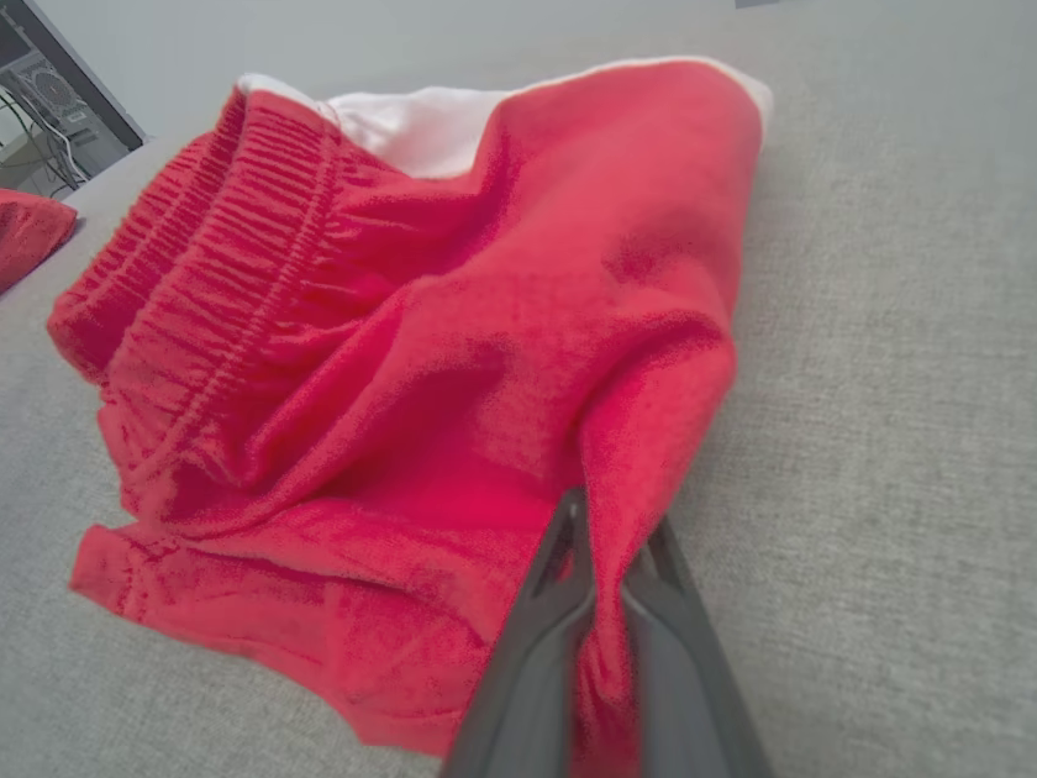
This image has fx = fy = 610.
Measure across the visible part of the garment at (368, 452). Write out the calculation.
True span ≈ 15.0 cm
Edges: (316, 692), (447, 89)
Span in the image = √((447 − 316)² + (692 − 89)²) = 617 px
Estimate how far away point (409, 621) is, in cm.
11.0
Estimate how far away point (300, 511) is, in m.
0.124
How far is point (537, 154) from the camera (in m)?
0.142
